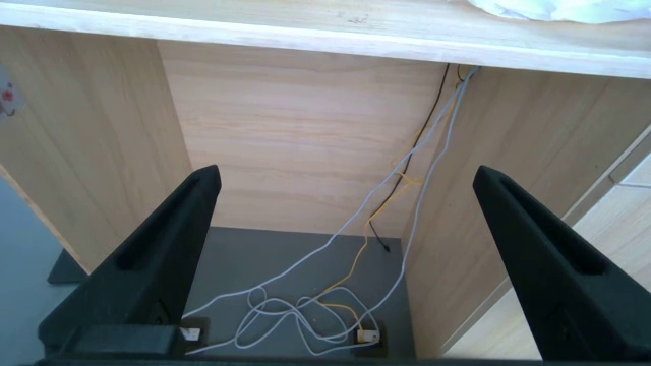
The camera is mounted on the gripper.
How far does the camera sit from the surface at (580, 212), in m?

About 0.467 m.

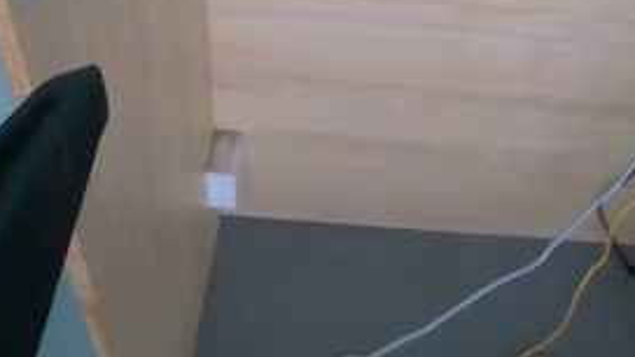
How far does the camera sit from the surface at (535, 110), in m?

About 1.079 m.

